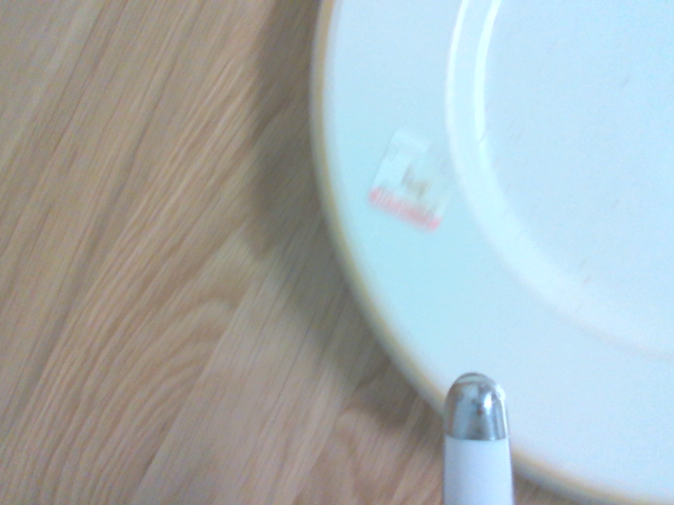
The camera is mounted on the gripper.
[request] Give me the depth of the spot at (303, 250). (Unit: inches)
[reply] ~8.9 inches
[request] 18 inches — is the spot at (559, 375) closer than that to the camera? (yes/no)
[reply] Yes
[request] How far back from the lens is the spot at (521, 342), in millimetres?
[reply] ~203 millimetres
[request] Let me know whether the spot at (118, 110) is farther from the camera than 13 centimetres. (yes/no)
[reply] Yes
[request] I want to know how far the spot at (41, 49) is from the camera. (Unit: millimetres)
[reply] ~236 millimetres
